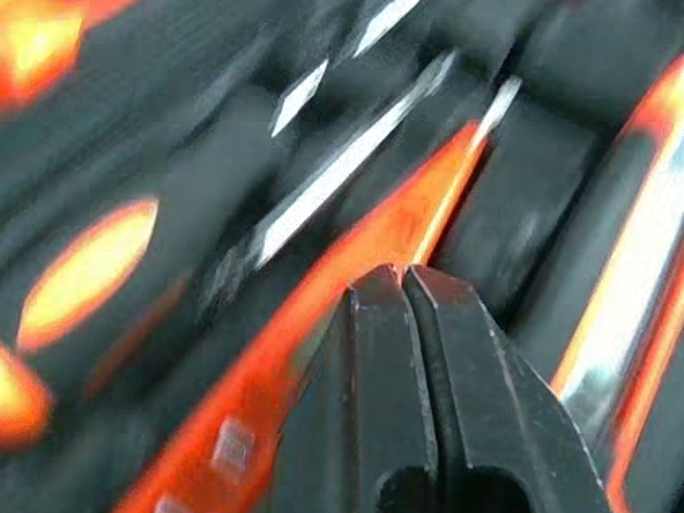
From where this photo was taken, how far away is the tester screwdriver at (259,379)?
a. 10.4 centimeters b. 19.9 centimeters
a
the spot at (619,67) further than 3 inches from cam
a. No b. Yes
b
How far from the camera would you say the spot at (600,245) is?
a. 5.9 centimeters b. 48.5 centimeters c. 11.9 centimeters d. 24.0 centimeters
c
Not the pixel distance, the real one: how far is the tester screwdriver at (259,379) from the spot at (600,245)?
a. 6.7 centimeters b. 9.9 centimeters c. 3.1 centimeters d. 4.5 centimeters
a
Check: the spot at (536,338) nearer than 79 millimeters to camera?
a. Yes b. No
b
